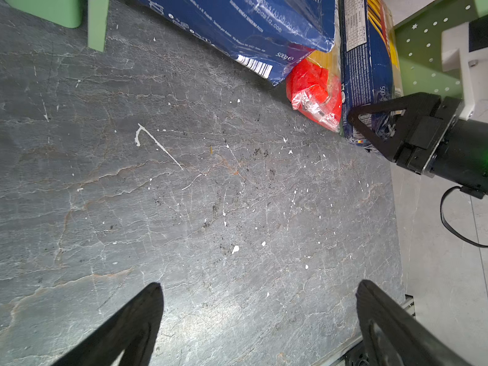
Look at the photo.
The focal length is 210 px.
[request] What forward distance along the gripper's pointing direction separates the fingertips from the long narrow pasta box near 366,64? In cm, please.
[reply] 22.8 centimetres
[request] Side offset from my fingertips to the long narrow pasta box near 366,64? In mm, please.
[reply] right by 135 millimetres
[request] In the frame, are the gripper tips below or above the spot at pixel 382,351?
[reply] above
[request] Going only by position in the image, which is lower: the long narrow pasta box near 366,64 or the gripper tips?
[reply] the gripper tips
